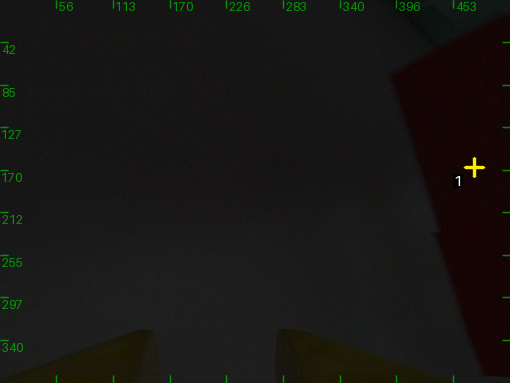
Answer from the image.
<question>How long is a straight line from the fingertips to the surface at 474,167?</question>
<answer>19.8 centimeters</answer>
